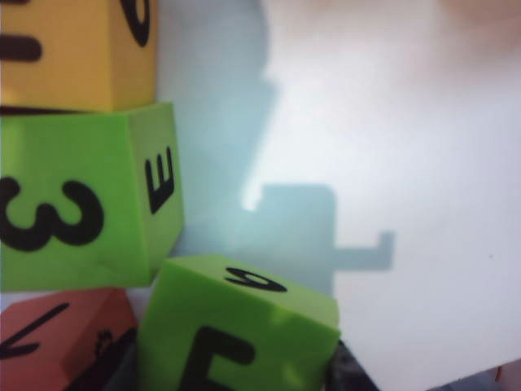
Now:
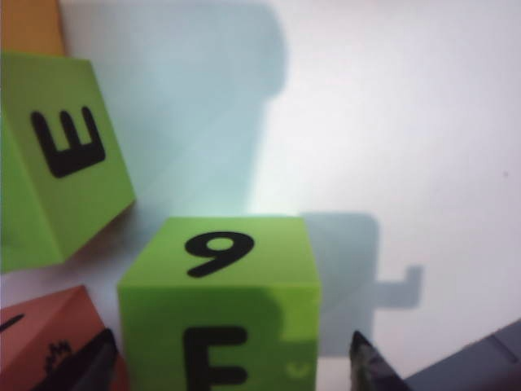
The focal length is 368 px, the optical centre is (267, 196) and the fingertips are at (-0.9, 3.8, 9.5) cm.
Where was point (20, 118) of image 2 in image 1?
[140, 166]
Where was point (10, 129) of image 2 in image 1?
[136, 176]
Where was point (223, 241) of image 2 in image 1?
[259, 279]
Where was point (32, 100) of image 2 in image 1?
[145, 149]
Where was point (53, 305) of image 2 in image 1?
[99, 297]
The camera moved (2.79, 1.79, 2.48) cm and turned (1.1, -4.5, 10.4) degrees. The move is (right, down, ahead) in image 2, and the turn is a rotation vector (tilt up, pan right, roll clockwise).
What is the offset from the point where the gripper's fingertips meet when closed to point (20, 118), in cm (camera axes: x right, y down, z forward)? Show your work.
In image 1: (140, 166)
Lens distortion: small
Corrected for the turn = (140, 166) rotated by (-1.1, 4.5, -10.4) degrees = (169, 194)
Shift in x = 169 - 20 = 149 px
Pixels from centre = 169 - 267 = -98 px
Depth = (focal length · move right - pixels from centre · move ahead) / shift = (368 · 2.79 - (-98) · 2.48) / 149 = (1026.72 - (-243.04)) / 149 = 1269.76 / 149 = 8.5 cm
Right of the camera = (x - centre x) · depth / focal length = (20 - 267) · 8.5 / 368 = -5.7 cm
Down from the camera = (y - centre y) · depth / focal length = (118 - 196) · 8.5 / 368 = -1.8 cm
Offset = (right, down, depth) - fingertips = (-5.7, -1.8, 8.5) - (-0.9, 3.8, 9.5) = (-4.8, -5.6, -1.0) cm
Is that point where the fingertips would close? no
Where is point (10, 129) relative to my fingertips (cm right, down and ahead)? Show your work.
In image 1: (136, 176)
Lens distortion: small
Corrected for the turn = (136, 176) rotated by (-1.1, 4.5, -10.4) degrees = (167, 204)
Shift in x = 167 - 10 = 157 px
Pixels from centre = 167 - 267 = -100 px
Depth = (focal length · move right - pixels from centre · move ahead) / shift = (368 · 2.79 - (-100) · 2.48) / 157 = (1026.72 - (-248)) / 157 = 1274.72 / 157 = 8.1 cm
Right of the camera = (x - centre x) · depth / focal length = (10 - 267) · 8.1 / 368 = -5.7 cm
Down from the camera = (y - centre y) · depth / focal length = (129 - 196) · 8.1 / 368 = -1.5 cm
Offset = (right, down, depth) - fingertips = (-5.7, -1.5, 8.1) - (-0.9, 3.8, 9.5) = (-4.8, -5.3, -1.4) cm
Is that point where the fingertips would close? no
